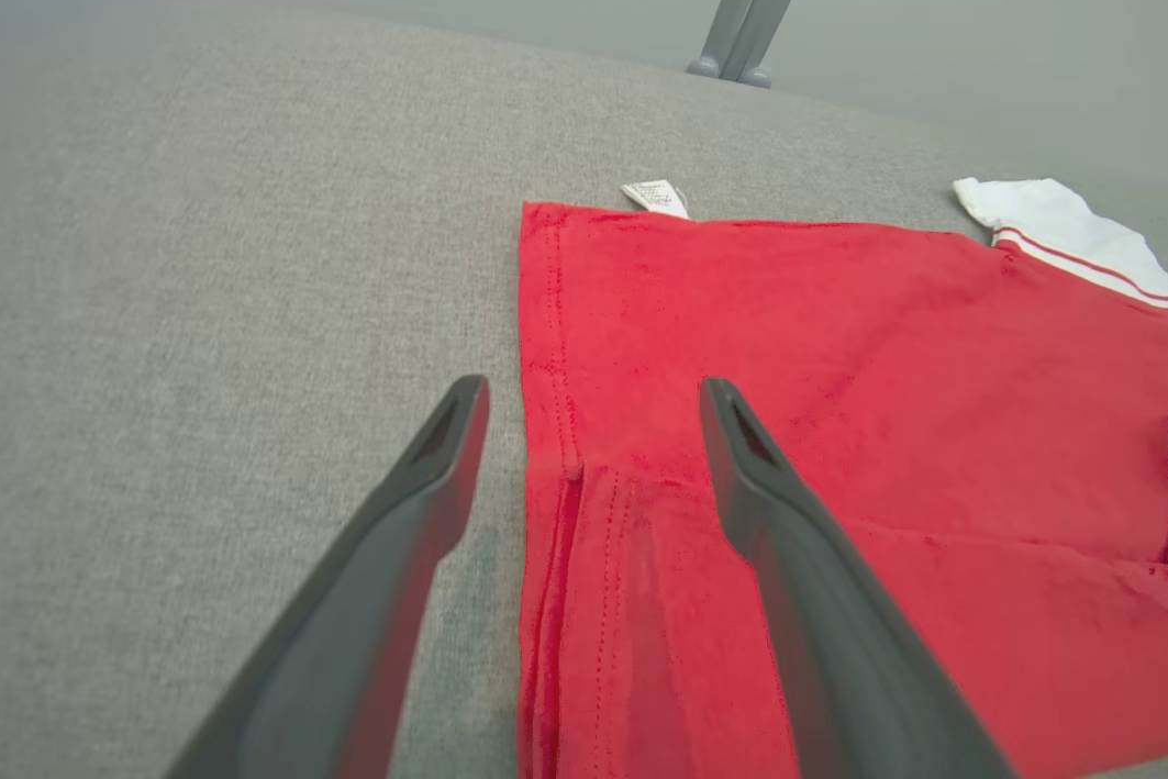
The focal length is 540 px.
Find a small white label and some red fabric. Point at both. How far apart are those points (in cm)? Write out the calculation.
Small white label: at (653, 195), depth ≈ 26.3 cm
Red fabric: at (970, 390), depth ≈ 23.4 cm
Difference in the image plane ≈ 16.8 cm
Depth difference = 26.3 - 23.4 = 2.9 cm
Distance = sqrt(difference in the image plane^2 + depth difference^2) = sqrt(16.8^2 + 2.9^2) = 17.0 cm
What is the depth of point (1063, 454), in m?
0.228
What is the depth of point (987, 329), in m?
0.257
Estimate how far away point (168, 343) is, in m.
0.185
